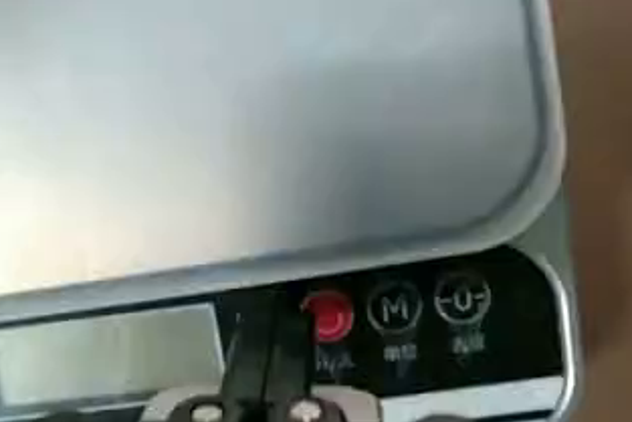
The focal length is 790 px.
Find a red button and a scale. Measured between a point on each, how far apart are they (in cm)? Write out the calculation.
Red button: at (330, 307), depth ≈ 16.8 cm
Scale: at (164, 35), depth ≈ 14.7 cm
Offset in the image plane ≈ 6.5 cm
Depth offset = 16.8 − 14.7 = 2.1 cm
Total distance = √(offset in the image plane² + depth offset²) = √(6.5² + 2.1²) = 6.8 cm
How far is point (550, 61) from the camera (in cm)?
14.6
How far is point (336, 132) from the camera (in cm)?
14.8
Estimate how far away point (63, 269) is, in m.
0.152
